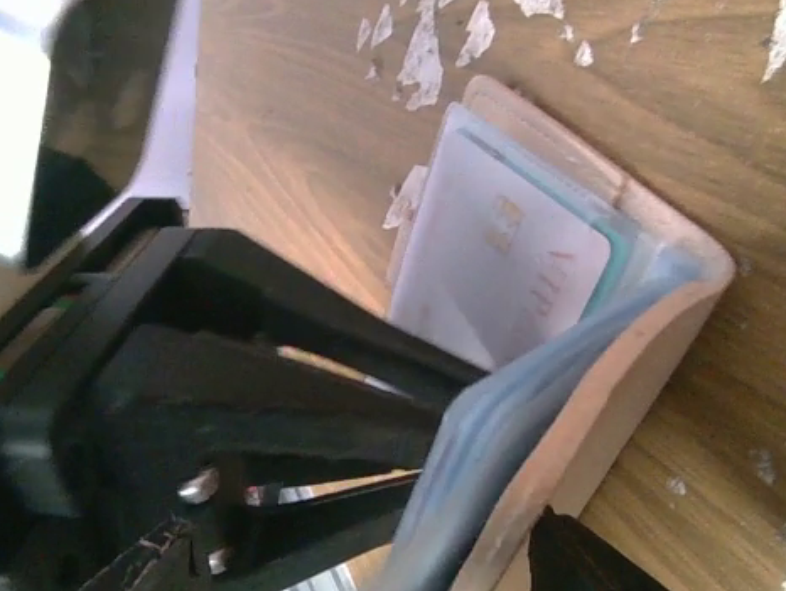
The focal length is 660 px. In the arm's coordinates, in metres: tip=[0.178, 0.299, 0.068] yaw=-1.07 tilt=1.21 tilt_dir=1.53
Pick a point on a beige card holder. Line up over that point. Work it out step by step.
Beige card holder: at (670, 333)
Spot straight below the gripper: (670, 510)
Offset right in the image: about 0.014 m
Offset up in the image: about 0.032 m
Image right, in the arm's axes = (cos(yaw), sin(yaw)) = (cos(-1.07), sin(-1.07)) = (0.480, -0.877)
Image up, in the arm's axes = (-sin(yaw), cos(yaw)) = (0.877, 0.480)
Move = offset right * image right + offset up * image up = 0.014 * (0.480, -0.877) + 0.032 * (0.877, 0.480) = (0.035, 0.003) m
New position = tip + move = (0.178, 0.299) + (0.035, 0.003) = (0.213, 0.302) m
Distance to move = sqrt(0.035^2 + 0.003^2) = 0.035 m
Lined up already (within 0.02 m)? 0.035 >= 0.02, so no
